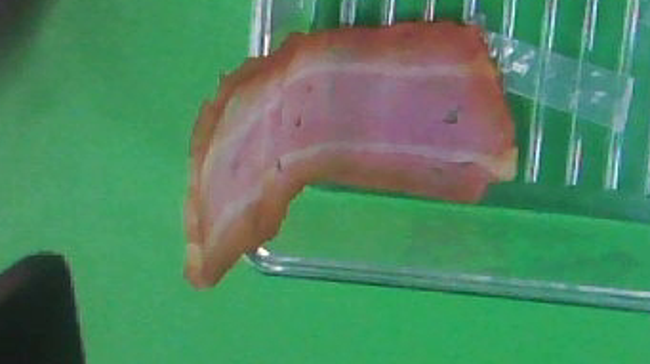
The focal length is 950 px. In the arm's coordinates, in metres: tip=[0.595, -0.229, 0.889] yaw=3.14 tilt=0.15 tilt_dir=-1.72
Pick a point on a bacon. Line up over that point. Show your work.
Bacon: at (395, 107)
Going straight down, the gripper lands at: (404, 66)
Offset right in the image ≈ -0.002 m
Offset up in the image ≈ -0.011 m
Image right, in the arm's axes = (cos(yaw), sin(yaw)) = (cos(3.14), sin(3.14)) = (-1.000, 0.002)
Image up, in the arm's axes = (-sin(yaw), cos(yaw)) = (-0.002, -1.000)
Move = offset right × image right + offset up × image up = -0.002 × (-1.000, 0.002) + (-0.011) × (-0.002, -1.000) = (0.002, 0.011) m
Goal = tip + move = (0.595, -0.229) + (0.002, 0.011) = (0.597, -0.218) m
Distance to move = √(0.002² + 0.011²) = 0.011 m
Lined up already (within 0.02 m)? 0.011 < 0.02, so yes
